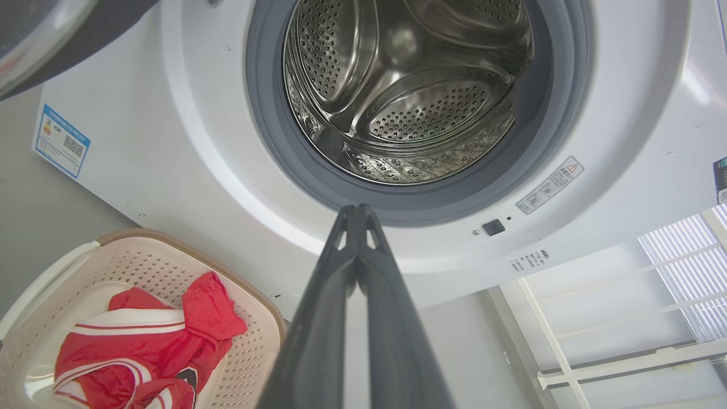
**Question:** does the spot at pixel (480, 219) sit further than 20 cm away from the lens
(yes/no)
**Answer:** Yes

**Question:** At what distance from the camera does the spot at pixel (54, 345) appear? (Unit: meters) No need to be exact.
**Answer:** I'd estimate 0.34 m.

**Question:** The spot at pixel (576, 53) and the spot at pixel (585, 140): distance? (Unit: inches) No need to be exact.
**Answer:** Roughly 4 in in a straight line.

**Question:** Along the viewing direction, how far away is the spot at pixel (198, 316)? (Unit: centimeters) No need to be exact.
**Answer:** Somewhere near 39 cm.

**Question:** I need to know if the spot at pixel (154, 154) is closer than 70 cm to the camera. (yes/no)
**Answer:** Yes

